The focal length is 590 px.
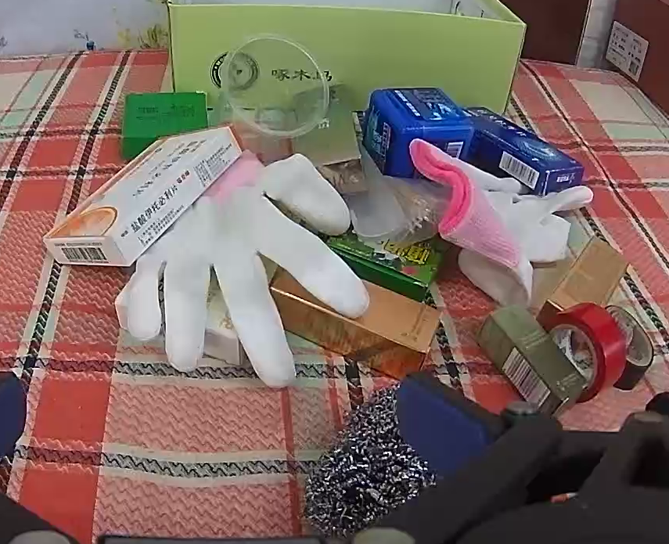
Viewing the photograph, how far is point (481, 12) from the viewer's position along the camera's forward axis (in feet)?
1.558

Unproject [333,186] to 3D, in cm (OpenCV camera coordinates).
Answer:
(0.0, -4.5, 30.7)

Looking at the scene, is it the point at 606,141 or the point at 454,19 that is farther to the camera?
the point at 606,141

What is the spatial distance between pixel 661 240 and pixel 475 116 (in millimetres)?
176

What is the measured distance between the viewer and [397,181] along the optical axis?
342 mm

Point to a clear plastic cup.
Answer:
(277, 89)

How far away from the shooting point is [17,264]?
0.953 ft

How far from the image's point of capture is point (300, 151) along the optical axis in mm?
324

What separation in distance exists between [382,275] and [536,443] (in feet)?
0.702

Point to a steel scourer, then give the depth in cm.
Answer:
(364, 469), 21.2 cm

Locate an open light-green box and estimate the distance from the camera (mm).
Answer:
[343, 38], 400 mm

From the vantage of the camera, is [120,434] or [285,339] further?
[285,339]

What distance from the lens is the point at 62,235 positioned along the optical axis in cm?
28.0

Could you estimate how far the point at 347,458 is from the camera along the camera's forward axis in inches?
8.65

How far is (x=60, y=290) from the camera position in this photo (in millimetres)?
282

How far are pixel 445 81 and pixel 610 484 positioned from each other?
407 mm

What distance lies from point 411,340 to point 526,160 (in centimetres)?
18.7

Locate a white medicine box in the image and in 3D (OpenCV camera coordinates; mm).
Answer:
(148, 193), at (-95, -40, 286)

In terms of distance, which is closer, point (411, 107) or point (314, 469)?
point (314, 469)

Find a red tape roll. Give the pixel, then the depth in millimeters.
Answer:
(597,344), 255 millimeters

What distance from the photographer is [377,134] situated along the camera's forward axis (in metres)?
0.374

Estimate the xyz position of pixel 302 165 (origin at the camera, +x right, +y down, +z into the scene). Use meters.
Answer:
(-0.016, -0.055, 0.298)
